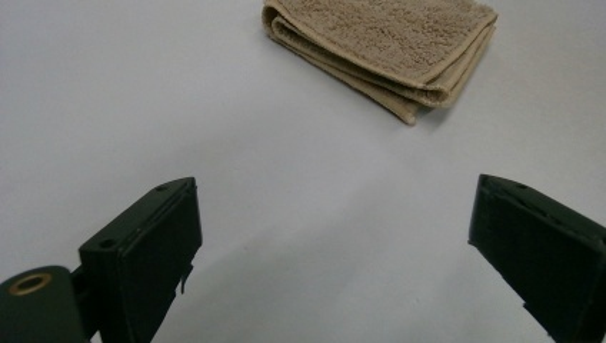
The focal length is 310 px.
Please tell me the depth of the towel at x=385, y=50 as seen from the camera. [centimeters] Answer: Approximately 19.0cm.
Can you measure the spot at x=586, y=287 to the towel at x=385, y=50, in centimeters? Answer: Estimated: 16.2cm.
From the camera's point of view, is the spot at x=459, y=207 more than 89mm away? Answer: Yes.
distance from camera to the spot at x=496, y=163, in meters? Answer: Somewhere near 0.169m.
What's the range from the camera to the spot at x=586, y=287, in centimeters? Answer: It's 6.0cm away.
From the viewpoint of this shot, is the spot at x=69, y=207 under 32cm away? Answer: Yes.
